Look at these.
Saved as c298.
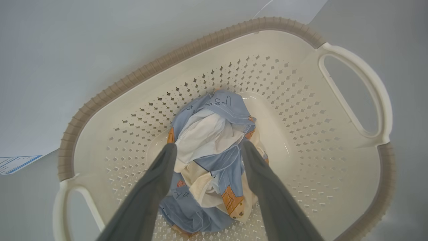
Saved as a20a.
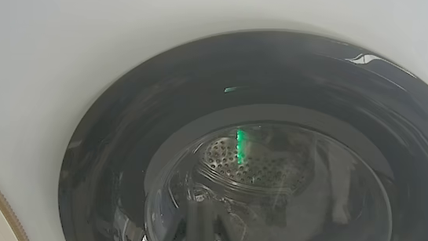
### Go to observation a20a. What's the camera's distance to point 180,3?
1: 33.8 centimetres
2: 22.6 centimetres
1: 33.8 centimetres

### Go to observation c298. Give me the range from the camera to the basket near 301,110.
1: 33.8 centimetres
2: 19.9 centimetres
2: 19.9 centimetres

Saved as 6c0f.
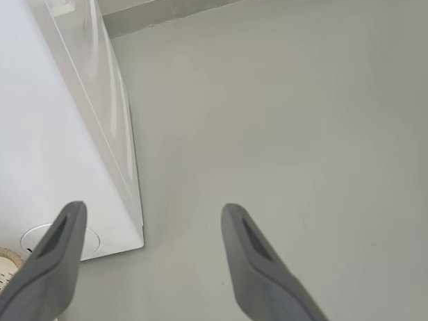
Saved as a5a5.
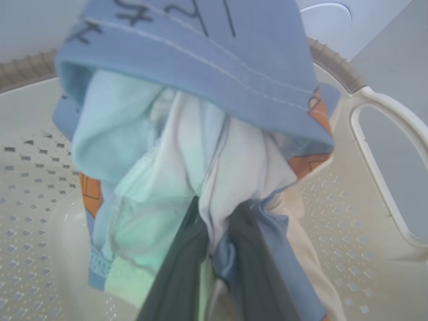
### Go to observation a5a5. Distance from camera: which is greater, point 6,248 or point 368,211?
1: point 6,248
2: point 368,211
1: point 6,248

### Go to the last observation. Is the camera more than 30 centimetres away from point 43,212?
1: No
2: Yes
1: No

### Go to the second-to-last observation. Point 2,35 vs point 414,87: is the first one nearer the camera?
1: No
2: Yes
2: Yes

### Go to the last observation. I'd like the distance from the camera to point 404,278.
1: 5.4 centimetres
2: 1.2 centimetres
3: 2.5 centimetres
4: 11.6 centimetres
4: 11.6 centimetres

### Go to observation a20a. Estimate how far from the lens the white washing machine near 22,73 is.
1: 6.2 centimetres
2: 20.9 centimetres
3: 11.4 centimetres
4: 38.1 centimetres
4: 38.1 centimetres

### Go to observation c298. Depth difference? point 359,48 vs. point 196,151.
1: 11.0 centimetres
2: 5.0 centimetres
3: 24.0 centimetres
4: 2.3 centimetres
1: 11.0 centimetres

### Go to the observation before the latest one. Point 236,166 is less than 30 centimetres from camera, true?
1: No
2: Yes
1: No

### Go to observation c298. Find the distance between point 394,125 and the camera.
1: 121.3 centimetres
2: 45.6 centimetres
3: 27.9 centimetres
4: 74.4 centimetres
3: 27.9 centimetres

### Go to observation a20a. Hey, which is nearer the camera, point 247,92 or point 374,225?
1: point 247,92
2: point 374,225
1: point 247,92

